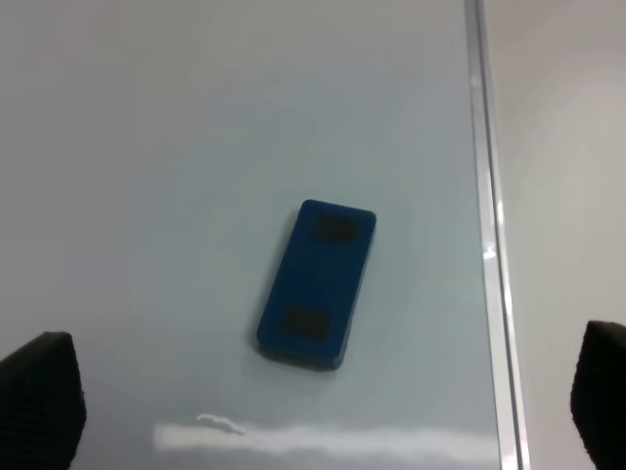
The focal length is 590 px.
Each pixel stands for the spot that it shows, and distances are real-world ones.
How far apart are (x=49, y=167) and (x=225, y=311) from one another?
18.4 centimetres

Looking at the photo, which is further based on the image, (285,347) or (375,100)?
(375,100)

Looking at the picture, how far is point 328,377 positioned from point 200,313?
0.096m

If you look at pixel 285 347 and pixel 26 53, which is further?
pixel 26 53

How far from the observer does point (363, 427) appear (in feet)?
1.162

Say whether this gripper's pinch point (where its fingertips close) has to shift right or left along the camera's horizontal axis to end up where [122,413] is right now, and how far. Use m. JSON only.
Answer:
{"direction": "left", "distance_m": 0.119}

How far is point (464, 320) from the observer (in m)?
0.389

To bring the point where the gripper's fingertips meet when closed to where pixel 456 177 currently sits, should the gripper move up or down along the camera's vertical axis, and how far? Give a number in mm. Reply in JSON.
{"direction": "up", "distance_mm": 77}

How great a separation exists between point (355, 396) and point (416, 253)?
4.42 inches

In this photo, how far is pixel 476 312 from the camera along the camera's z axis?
0.392m

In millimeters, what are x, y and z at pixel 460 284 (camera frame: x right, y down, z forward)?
(102, 31, 404)

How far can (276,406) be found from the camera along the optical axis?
362 mm

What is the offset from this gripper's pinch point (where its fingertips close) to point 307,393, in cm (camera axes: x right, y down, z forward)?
(-0.7, 6.5, 24.7)

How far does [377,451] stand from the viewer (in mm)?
346

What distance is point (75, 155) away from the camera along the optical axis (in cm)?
45.9

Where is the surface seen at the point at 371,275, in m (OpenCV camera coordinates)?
(0.042, 0.026, 0.409)

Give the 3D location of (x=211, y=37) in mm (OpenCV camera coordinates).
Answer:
(-88, -178, 525)

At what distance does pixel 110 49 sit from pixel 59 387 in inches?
18.31

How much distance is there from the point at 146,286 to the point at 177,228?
0.159 ft

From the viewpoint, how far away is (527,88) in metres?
0.506

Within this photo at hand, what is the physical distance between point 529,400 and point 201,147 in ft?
0.968

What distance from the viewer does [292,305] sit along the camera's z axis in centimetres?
36.6

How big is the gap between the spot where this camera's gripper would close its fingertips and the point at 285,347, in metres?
0.238

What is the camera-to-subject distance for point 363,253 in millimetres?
386
